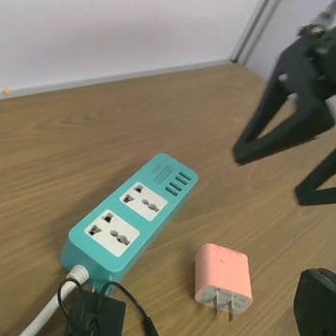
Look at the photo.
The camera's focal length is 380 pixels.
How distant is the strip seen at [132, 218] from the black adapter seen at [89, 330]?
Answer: Roughly 117mm in a straight line.
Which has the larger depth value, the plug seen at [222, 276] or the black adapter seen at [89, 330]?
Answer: The plug is deeper.
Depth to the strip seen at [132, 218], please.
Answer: Roughly 311mm.
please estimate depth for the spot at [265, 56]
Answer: Approximately 803mm.
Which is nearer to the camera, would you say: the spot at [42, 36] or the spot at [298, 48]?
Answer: the spot at [298, 48]
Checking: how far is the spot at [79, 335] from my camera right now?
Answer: Estimated at 211mm.
